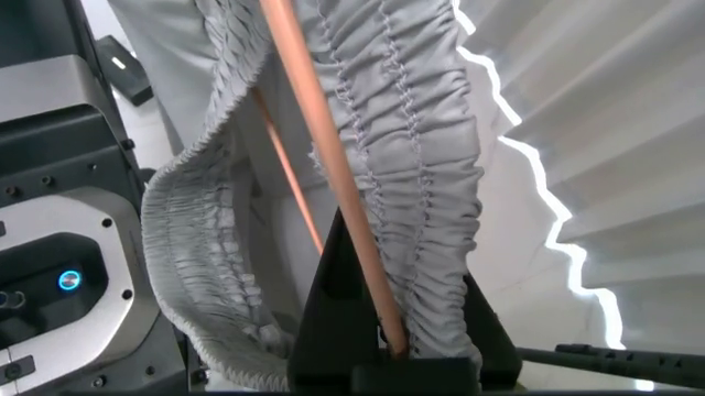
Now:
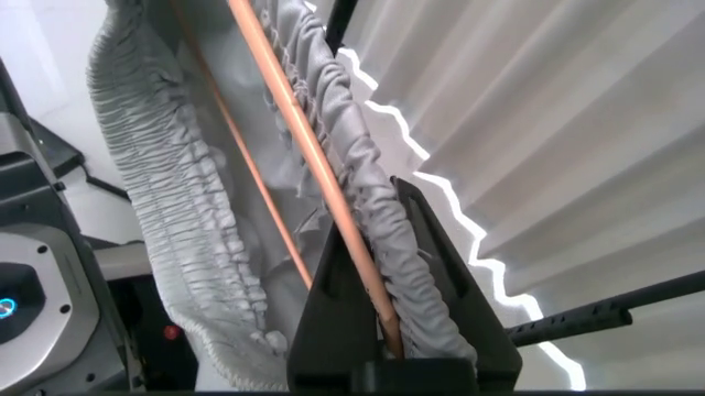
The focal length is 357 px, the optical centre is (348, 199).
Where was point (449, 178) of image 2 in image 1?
[539, 148]
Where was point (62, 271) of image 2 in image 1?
[125, 250]
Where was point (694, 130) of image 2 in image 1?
out of view
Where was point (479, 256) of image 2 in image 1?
[559, 240]
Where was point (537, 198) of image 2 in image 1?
[648, 189]
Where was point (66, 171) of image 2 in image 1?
[143, 100]
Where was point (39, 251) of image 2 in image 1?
[103, 224]
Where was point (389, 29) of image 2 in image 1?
out of view
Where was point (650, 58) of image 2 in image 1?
out of view
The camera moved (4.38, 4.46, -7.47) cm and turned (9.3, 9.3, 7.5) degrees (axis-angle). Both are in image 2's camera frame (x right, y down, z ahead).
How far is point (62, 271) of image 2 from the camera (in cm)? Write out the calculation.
Same point in image 1: (125, 250)
Lens distortion: small
Corrected for the turn = (125, 250) rotated by (-9.3, -9.3, -7.5) degrees = (35, 361)
Parallax in y = 361 − 271 = 90 px
Pixels from centre = 361 − 199 = 162 px
Depth = (focal length × move down − pixels from centre × move ahead) / parallax = (357 × 4.46 − 162 × (-7.47)) / 90 = (1592.22 − (-1210.14)) / 90 = 2802.36 / 90 = 31.1 cm
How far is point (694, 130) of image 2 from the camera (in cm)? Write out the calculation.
Same point in image 1: out of view, so can't triangulate
Estimated depth ≈ 81.3 cm
